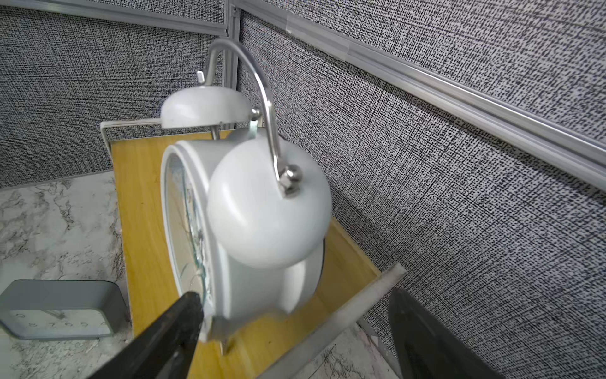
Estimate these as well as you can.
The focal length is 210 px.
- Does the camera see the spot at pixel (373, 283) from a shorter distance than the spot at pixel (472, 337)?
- Yep
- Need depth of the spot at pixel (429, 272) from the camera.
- 38.7 centimetres
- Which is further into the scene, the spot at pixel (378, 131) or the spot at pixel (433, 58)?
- The spot at pixel (378, 131)
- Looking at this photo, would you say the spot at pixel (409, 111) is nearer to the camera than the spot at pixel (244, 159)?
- Nope
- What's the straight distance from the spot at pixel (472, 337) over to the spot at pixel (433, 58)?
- 42.4 centimetres
